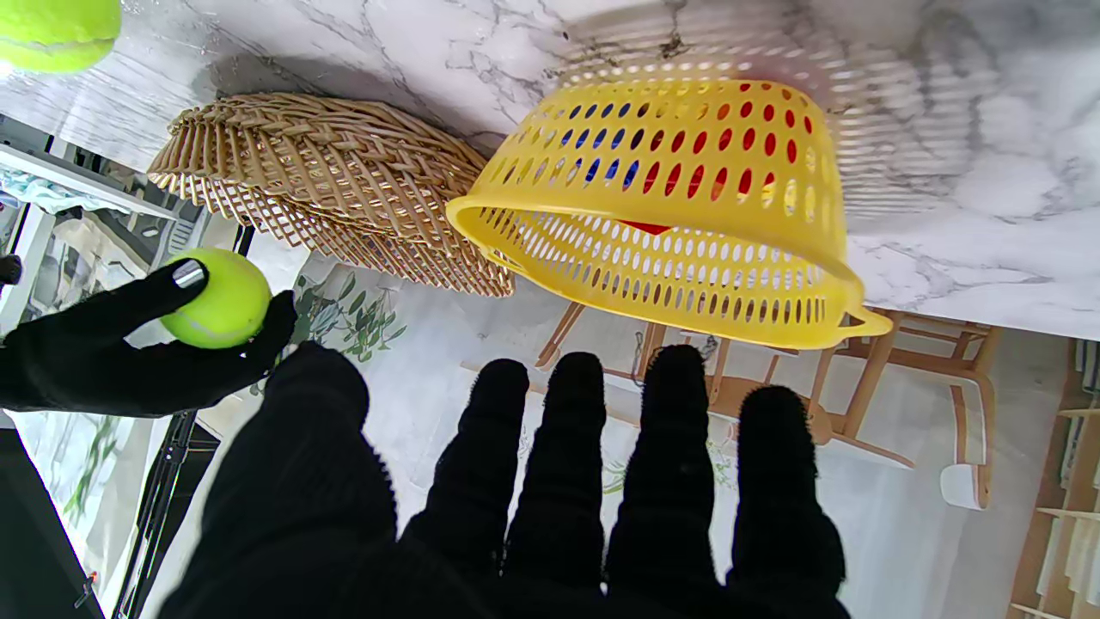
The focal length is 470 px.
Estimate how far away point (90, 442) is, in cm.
161.6
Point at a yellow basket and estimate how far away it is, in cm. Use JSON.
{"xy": [655, 200], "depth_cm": 14.0}
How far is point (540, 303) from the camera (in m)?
0.810
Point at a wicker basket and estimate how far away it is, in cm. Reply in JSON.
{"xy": [330, 170], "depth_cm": 25.0}
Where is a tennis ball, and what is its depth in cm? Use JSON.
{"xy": [216, 323], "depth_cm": 27.6}
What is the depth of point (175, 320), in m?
0.265
